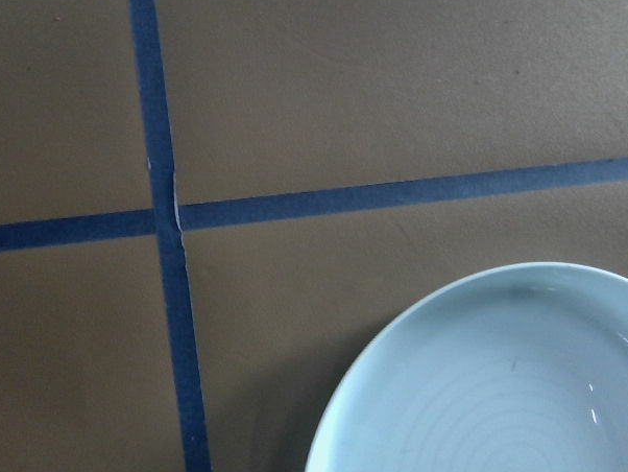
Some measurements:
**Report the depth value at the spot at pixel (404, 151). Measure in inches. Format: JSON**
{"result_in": 7.9}

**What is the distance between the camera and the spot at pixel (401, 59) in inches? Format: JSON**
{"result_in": 7.8}

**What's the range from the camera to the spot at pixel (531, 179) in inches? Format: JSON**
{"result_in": 8.1}

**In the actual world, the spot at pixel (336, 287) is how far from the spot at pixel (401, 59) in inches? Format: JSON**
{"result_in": 3.7}

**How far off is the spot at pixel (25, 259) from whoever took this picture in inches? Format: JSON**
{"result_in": 7.3}

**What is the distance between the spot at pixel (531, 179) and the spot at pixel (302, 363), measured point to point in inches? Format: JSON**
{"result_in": 4.8}

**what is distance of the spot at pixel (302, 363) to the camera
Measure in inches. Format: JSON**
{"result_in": 7.7}

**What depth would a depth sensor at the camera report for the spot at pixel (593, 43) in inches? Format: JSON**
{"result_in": 8.2}

